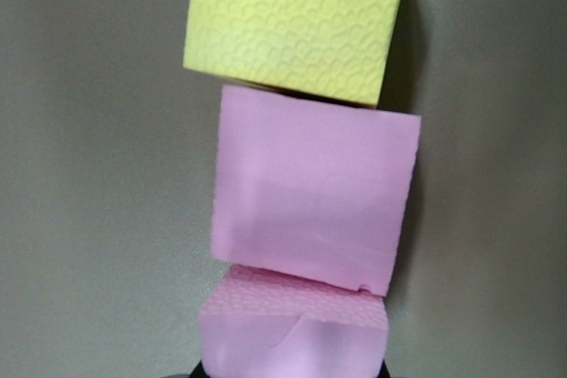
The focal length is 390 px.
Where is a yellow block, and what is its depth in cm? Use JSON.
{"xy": [294, 37], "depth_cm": 11.2}
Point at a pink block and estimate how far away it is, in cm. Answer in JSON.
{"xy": [315, 199], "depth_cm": 12.5}
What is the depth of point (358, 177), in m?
0.122
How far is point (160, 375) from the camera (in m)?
0.215
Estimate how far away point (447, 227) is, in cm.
18.7
